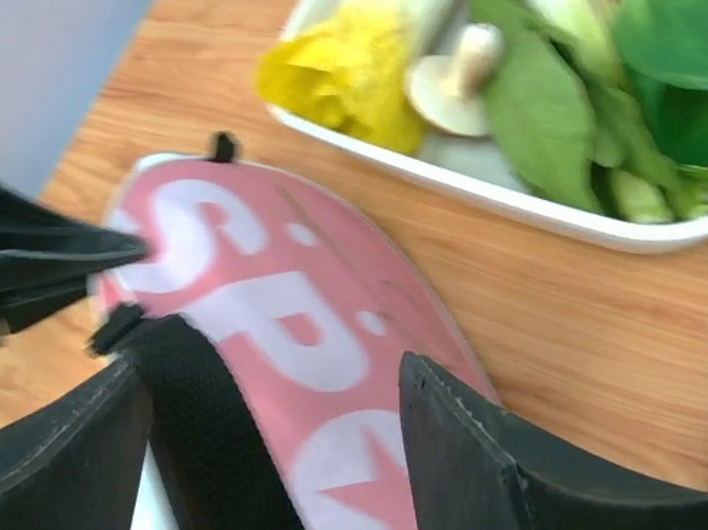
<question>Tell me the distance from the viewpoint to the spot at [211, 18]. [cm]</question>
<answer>68.5</answer>
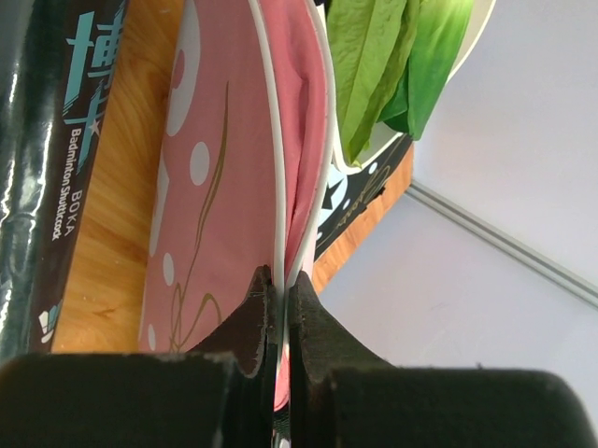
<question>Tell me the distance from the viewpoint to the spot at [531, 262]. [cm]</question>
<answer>85.1</answer>
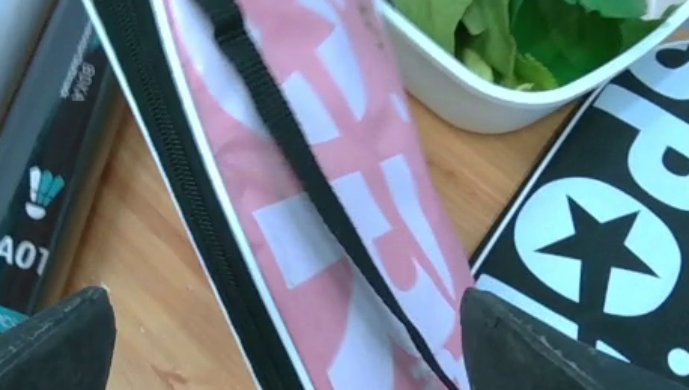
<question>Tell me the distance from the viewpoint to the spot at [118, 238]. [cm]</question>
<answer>42.1</answer>
